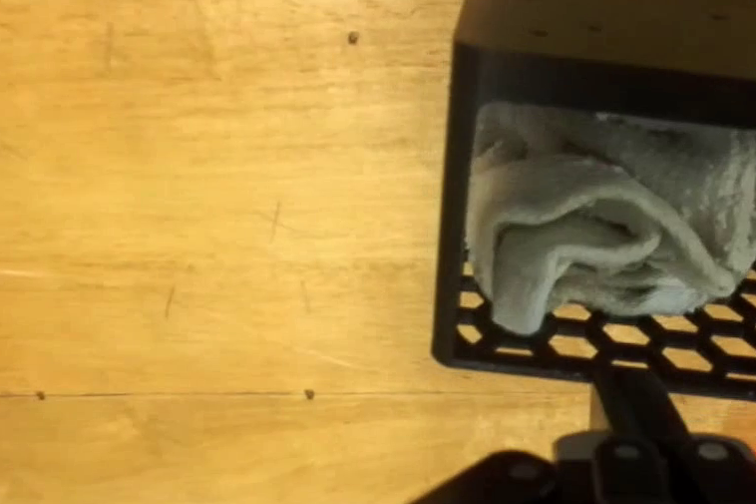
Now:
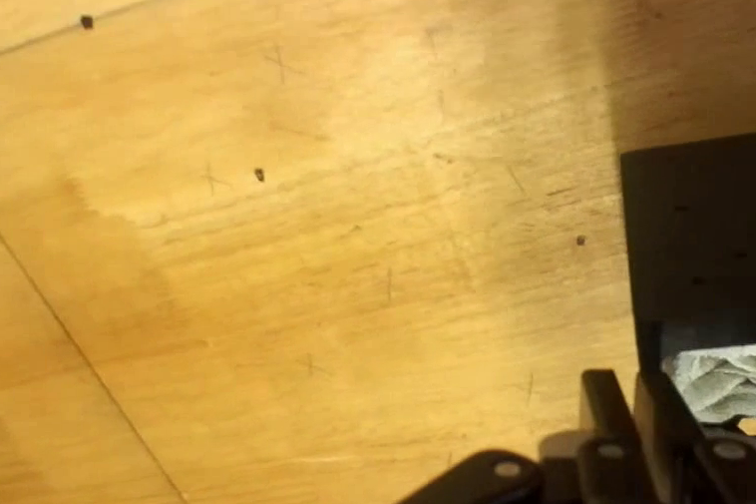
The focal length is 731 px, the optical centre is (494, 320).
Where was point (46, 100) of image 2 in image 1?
out of view
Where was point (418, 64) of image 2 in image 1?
out of view
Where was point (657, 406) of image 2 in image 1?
on the gripper
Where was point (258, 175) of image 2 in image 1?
out of view
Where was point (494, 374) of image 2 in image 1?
[233, 194]
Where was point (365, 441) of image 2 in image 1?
[65, 256]
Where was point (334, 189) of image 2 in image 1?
out of view
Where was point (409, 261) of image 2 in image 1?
[137, 21]
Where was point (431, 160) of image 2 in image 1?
out of view
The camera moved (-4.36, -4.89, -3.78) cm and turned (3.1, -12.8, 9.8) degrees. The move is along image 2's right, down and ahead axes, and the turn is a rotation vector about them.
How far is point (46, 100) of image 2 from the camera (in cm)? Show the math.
Match in image 1: out of view, so can't triangulate
Depth by eye: about 31.6 cm
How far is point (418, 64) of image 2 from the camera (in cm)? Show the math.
Match in image 1: out of view, so can't triangulate
Depth by eye: about 28.9 cm
